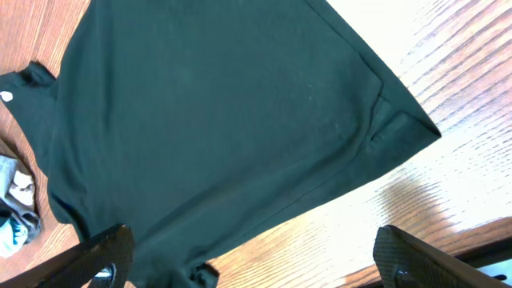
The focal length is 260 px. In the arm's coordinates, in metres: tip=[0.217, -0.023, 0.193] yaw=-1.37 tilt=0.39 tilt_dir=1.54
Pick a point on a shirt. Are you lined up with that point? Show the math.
Shirt: at (209, 120)
Going straight down, the gripper lands at: (327, 116)
Gap right in the picture ~ -0.147 m
Gap up in the picture ~ -0.021 m
Picture right, in the arm's axes = (cos(yaw), sin(yaw)) = (cos(-1.37), sin(-1.37)) = (0.199, -0.980)
Picture up, in the arm's axes = (-sin(yaw), cos(yaw)) = (0.980, 0.199)
Move = gap right * picture right + gap up * picture up = -0.147 * (0.199, -0.980) + (-0.021) * (0.980, 0.199) = (-0.050, 0.140) m
New position = tip + move = (0.217, -0.023) + (-0.050, 0.140) = (0.167, 0.117) m
Length of the move = sqrt((-0.050)**2 + 0.140**2) = 0.149 m
Lined up (within 0.02 m)? 0.149 >= 0.02, so no
